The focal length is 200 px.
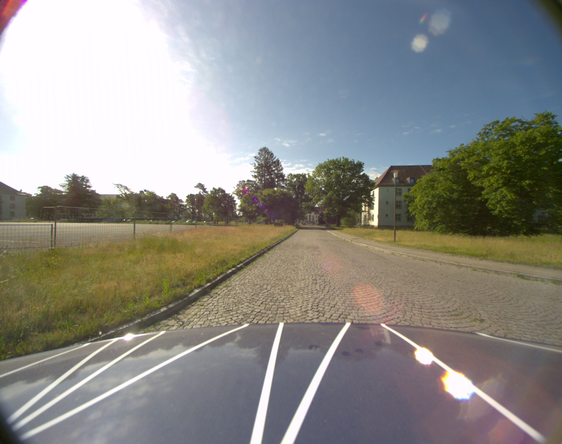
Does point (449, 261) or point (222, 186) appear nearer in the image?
point (449, 261)

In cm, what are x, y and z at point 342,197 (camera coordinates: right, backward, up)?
(1320, -4326, 578)

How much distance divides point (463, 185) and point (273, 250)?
24442 millimetres

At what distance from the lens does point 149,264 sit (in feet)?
20.6

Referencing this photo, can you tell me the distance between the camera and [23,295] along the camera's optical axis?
362cm

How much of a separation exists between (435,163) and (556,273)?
22.4m

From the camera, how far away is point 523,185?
15.5 m

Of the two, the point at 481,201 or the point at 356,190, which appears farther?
the point at 356,190

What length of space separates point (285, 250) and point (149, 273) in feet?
27.4

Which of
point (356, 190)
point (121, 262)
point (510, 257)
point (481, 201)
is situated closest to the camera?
point (121, 262)

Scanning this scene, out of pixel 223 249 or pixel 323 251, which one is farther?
pixel 323 251

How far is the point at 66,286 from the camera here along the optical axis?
160 inches

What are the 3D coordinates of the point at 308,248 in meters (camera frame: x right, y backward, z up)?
(1.72, -12.82, -1.58)

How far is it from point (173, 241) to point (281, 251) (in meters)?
5.74

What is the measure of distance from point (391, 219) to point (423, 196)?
116 feet

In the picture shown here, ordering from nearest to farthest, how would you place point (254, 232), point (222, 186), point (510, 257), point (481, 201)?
point (510, 257)
point (254, 232)
point (481, 201)
point (222, 186)

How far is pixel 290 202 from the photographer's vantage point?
2170 inches

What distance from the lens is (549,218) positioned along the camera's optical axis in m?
17.2

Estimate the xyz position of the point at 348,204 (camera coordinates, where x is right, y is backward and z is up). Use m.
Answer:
(17.17, -51.21, 5.20)

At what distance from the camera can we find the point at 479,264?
26.4 feet

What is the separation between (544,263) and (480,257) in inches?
64.9

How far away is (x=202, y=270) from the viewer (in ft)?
19.2

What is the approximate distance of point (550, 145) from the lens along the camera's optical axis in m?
16.7
